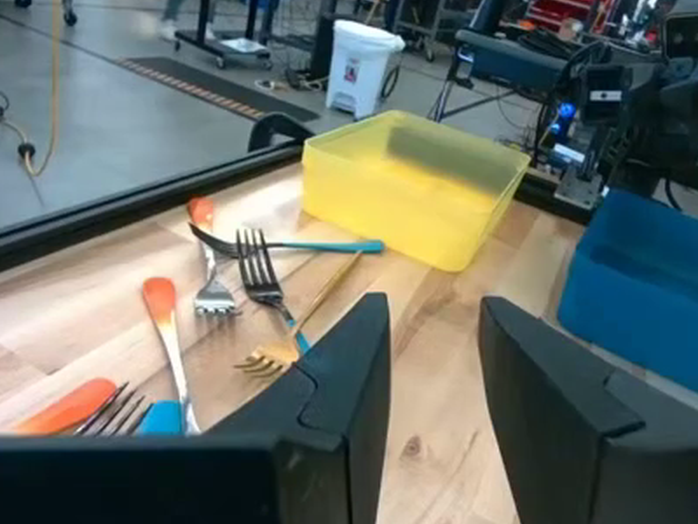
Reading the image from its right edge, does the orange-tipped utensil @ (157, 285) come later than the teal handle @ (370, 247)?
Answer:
yes
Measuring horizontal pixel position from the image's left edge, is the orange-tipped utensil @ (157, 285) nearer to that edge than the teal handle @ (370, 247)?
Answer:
yes
